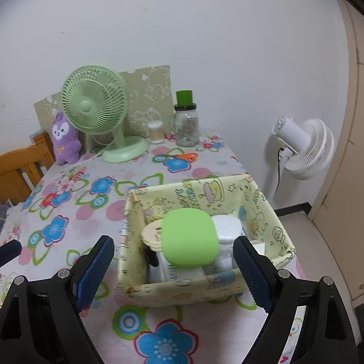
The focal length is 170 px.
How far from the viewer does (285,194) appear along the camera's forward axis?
3.503ft

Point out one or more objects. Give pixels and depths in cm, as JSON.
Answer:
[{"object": "purple plush", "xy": [63, 140], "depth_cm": 52.4}, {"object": "flowered tablecloth", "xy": [62, 196], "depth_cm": 41.7}, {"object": "green cap", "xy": [184, 97], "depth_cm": 48.5}, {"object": "pale yellow cartoon-print fabric box", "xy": [272, 223], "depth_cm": 19.6}, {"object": "white container", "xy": [227, 232], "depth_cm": 22.8}, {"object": "green desk fan", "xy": [96, 106], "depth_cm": 38.1}]

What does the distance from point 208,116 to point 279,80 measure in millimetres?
389

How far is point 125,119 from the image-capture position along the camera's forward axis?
0.629m

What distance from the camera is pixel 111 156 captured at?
0.542 m

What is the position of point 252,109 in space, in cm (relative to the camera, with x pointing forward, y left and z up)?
(66.6, -31.1, 32.0)

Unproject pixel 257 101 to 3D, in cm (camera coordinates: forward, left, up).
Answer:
(64.4, -33.2, 35.7)

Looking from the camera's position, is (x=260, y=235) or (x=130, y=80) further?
(x=130, y=80)

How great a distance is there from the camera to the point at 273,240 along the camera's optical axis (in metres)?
0.191

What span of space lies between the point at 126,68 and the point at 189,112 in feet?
0.985

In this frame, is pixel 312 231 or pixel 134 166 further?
pixel 312 231

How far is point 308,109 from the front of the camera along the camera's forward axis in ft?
2.205

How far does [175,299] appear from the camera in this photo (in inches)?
6.03

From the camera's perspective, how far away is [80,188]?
0.436 m

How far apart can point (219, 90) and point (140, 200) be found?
0.569 metres

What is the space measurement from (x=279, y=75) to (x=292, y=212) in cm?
106.7

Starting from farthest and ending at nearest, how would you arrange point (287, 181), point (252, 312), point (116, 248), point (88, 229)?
point (287, 181)
point (88, 229)
point (116, 248)
point (252, 312)

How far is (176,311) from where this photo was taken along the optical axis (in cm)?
19.1
